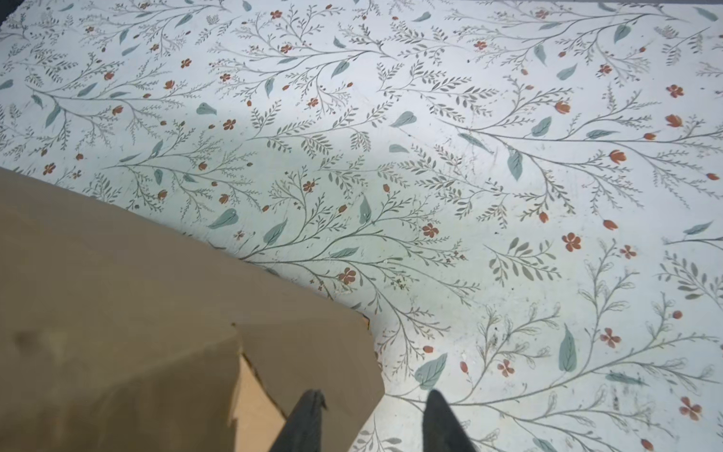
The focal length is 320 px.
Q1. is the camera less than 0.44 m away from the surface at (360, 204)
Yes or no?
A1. yes

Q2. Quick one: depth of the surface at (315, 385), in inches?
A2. Its depth is about 7.2 in.

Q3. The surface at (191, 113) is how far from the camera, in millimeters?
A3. I'd estimate 424 mm.

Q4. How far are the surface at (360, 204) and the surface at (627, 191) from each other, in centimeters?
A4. 25.8 cm or so.

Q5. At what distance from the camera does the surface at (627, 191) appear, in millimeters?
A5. It's roughly 299 mm from the lens.

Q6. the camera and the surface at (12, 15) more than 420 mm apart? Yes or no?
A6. yes

